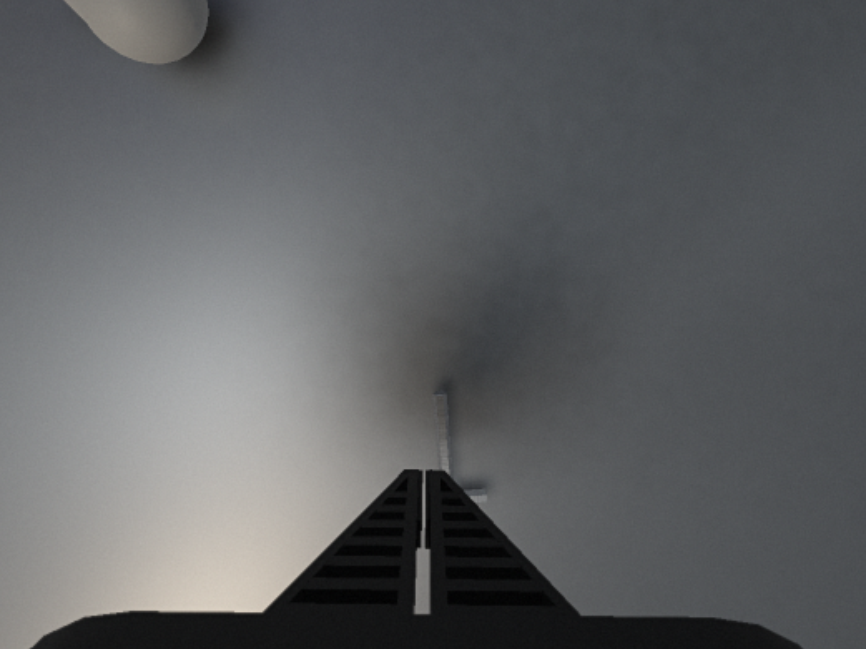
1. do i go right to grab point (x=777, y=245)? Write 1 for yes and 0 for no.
1
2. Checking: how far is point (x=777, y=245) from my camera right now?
Around 0.161m
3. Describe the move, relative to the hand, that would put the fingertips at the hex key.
0.007m right / 0.004m up / 0.018m forward
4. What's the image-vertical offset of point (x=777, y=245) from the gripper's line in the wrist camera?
0.069m up
